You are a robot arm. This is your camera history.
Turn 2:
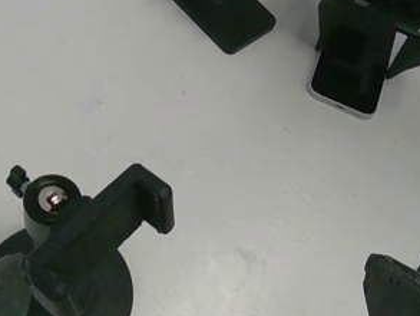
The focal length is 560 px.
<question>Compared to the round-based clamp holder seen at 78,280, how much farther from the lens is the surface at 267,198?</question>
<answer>241 mm</answer>
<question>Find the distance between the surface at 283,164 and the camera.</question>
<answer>509 mm</answer>
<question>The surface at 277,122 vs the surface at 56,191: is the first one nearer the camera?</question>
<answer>No</answer>
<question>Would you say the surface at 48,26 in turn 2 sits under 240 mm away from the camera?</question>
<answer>No</answer>
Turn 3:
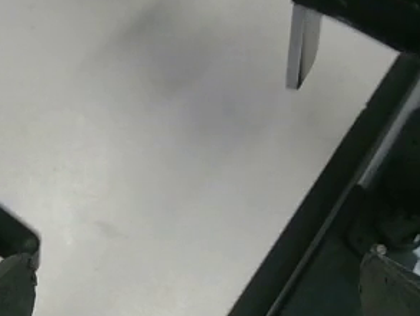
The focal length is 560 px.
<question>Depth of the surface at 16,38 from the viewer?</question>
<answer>419 mm</answer>
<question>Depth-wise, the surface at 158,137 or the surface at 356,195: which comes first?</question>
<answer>The surface at 158,137</answer>
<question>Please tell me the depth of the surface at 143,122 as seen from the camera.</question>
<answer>452 mm</answer>
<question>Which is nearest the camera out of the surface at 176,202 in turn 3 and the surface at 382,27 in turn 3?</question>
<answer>The surface at 382,27 in turn 3</answer>
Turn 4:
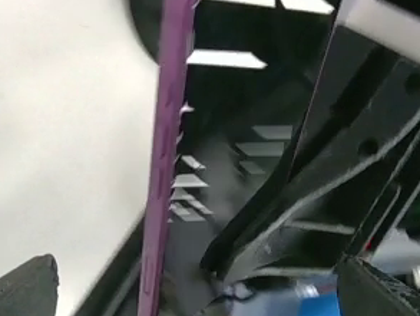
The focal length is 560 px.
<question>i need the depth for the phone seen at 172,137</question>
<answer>150 mm</answer>
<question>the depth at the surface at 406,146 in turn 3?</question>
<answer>587 mm</answer>
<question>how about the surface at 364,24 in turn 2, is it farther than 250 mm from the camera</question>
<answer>Yes</answer>
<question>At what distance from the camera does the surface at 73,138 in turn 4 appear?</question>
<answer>489 mm</answer>
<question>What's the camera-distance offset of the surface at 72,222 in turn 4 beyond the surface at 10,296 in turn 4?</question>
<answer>348 mm</answer>
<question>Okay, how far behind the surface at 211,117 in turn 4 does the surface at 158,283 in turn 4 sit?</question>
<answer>46 mm</answer>
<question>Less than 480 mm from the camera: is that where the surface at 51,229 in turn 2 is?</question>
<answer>Yes</answer>
